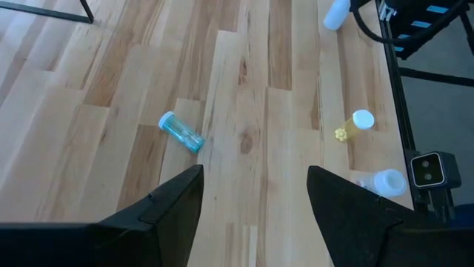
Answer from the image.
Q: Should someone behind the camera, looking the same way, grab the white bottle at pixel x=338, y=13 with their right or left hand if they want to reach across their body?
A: Left.
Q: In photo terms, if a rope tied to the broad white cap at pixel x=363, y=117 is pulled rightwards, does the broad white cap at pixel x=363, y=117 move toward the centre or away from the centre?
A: Away from the centre.
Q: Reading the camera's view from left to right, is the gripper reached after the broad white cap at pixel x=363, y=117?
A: No.
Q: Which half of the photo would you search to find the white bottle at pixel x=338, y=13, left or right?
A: Right.
